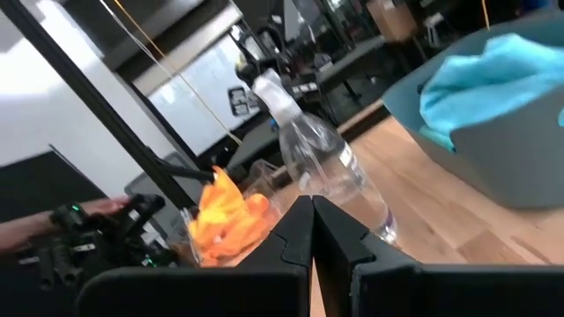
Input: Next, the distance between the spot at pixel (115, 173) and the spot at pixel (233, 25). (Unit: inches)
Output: 87.4 in
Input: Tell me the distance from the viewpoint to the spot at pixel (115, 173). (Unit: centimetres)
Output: 293.8 cm
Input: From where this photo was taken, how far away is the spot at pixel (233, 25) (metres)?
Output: 3.568 m
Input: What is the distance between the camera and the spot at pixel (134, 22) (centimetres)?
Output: 354.5 cm
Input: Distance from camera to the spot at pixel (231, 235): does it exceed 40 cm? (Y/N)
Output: Y
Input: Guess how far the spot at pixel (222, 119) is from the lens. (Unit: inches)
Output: 139.8 in
